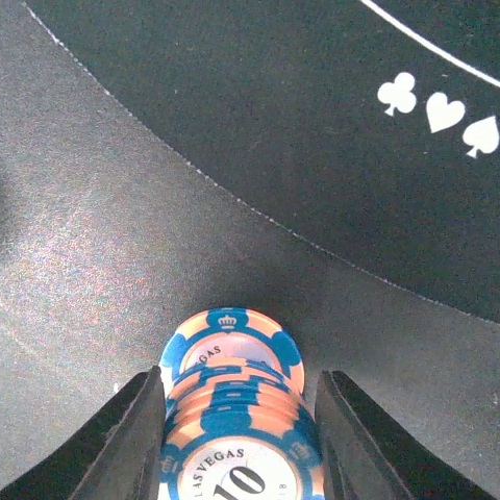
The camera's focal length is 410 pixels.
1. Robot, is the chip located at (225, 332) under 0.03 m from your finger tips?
Yep
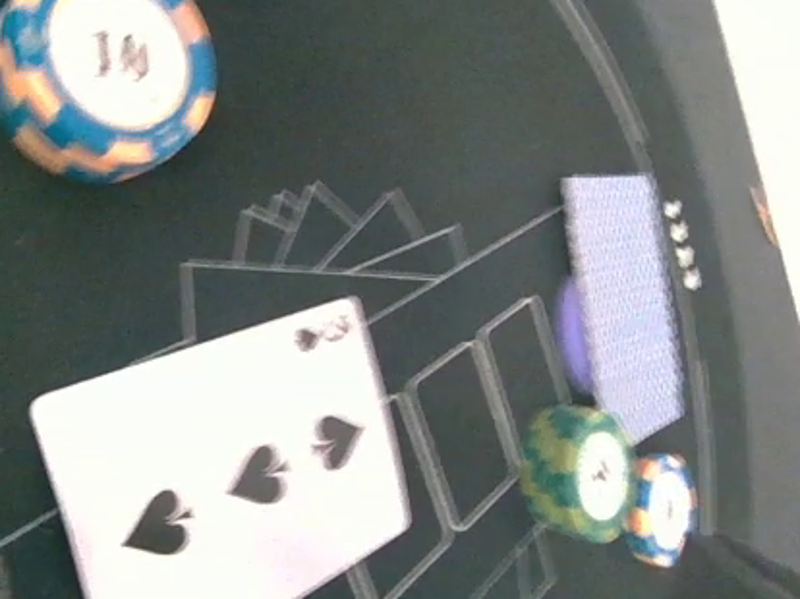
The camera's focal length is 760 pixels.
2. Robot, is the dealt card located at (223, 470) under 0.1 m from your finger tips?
Yep
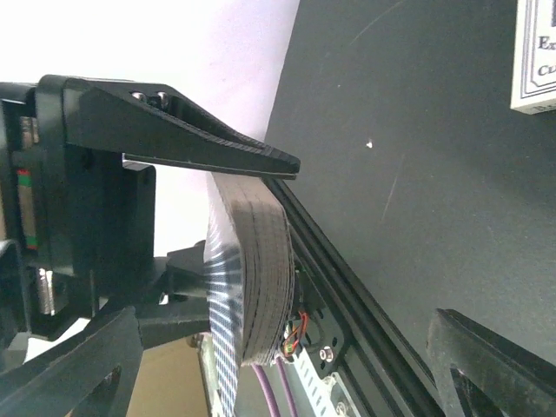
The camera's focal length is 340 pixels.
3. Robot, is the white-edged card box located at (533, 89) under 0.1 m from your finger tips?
Nope
